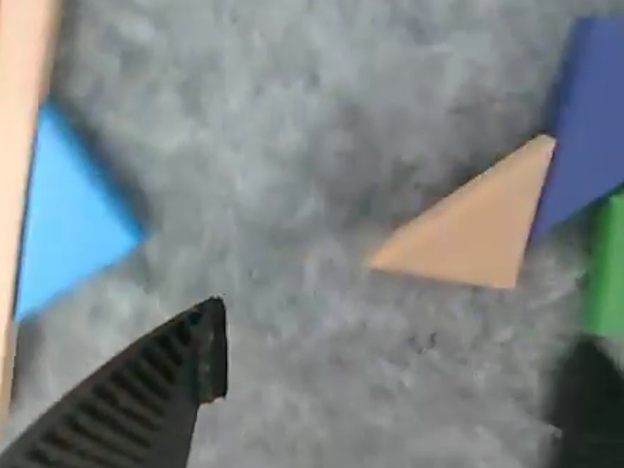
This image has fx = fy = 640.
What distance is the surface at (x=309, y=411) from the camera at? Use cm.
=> 16.8 centimetres
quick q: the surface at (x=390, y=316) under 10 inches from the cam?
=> yes
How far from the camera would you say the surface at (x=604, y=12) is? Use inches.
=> 5.6 inches
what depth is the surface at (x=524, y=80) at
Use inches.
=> 5.7 inches
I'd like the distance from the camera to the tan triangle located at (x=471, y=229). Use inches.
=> 5.8 inches
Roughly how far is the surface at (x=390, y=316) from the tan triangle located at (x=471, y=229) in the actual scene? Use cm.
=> 3.0 centimetres
